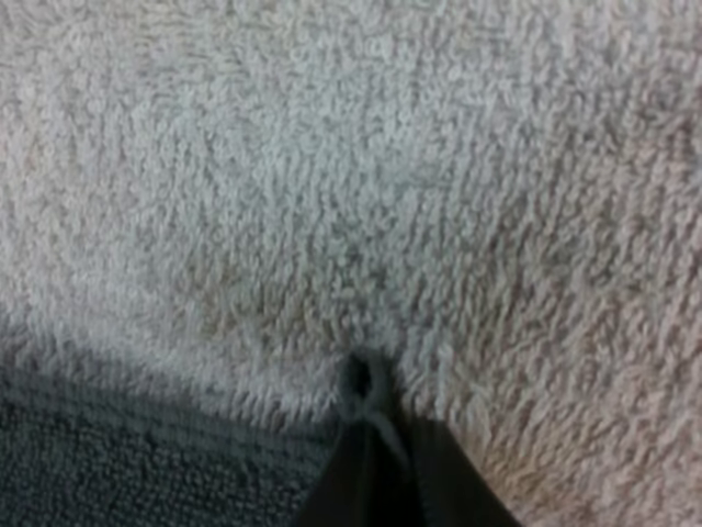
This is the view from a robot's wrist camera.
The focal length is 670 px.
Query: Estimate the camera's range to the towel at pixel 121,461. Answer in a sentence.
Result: Along the camera's viewing axis, the towel at pixel 121,461 is 14.3 cm out.
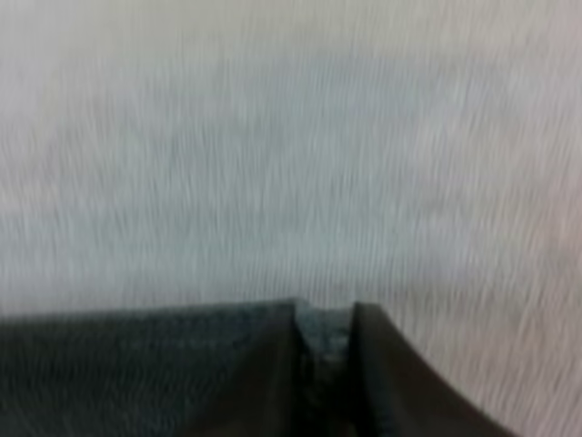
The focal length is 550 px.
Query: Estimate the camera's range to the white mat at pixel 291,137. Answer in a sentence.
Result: Along the camera's viewing axis, the white mat at pixel 291,137 is 25.7 cm out.
